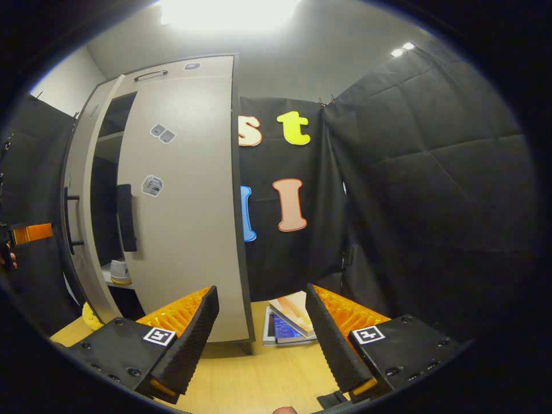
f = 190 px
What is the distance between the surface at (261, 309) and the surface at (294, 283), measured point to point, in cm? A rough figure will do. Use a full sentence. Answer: The direct distance between the surface at (261, 309) and the surface at (294, 283) works out to 31 centimetres.
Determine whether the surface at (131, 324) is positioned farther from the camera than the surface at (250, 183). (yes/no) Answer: no
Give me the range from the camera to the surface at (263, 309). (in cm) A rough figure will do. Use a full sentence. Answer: Relative to the camera, the surface at (263, 309) sits at a depth of 71 centimetres.
